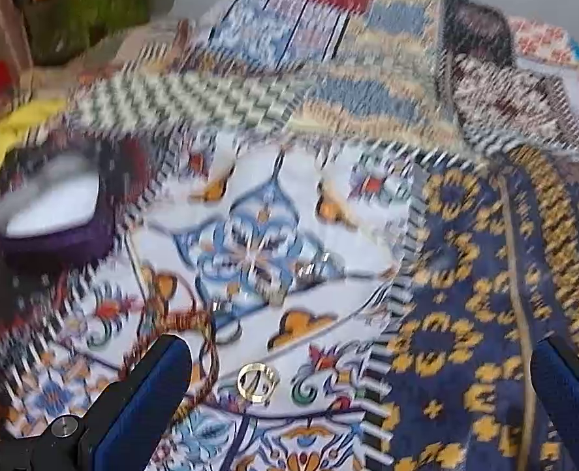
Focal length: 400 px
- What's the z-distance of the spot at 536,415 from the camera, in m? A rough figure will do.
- 0.12 m
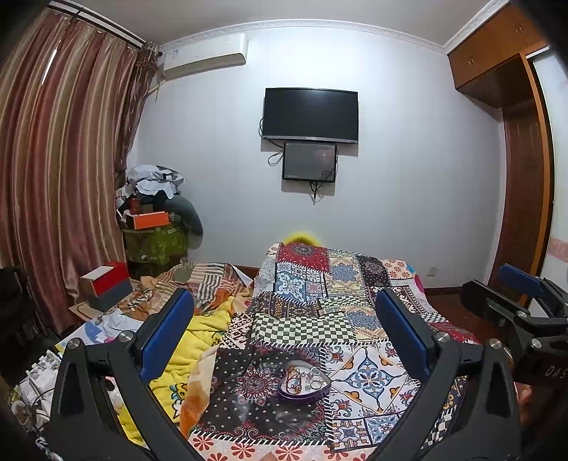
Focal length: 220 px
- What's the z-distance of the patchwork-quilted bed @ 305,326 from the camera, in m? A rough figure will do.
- 0.53 m
